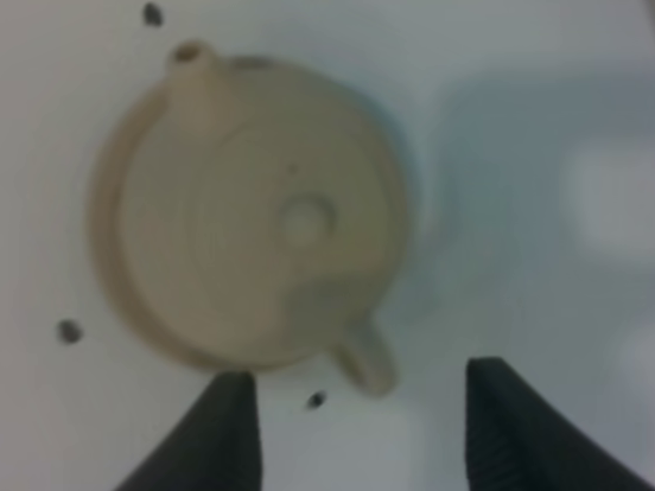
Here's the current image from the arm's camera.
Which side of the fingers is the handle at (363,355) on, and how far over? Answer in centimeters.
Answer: right: 1.3 cm
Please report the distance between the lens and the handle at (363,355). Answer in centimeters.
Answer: 27.8 cm
